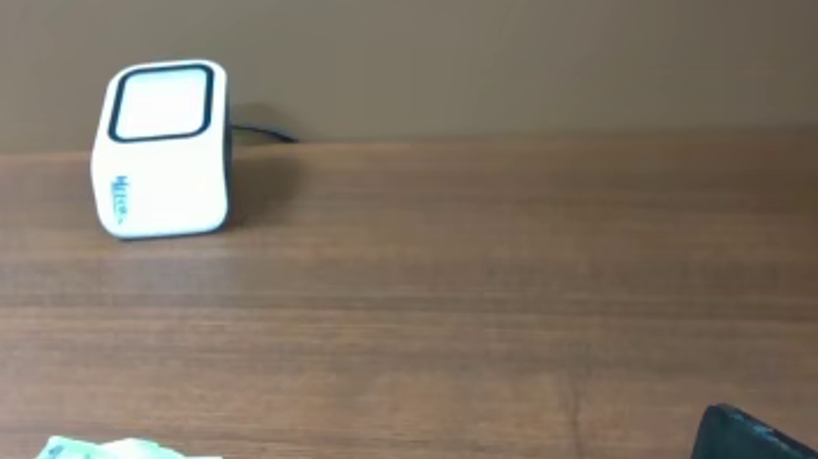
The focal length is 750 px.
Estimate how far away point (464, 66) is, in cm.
60.3
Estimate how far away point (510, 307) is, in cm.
41.9
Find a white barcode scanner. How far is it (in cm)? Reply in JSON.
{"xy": [163, 144], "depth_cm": 50.8}
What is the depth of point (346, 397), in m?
0.37
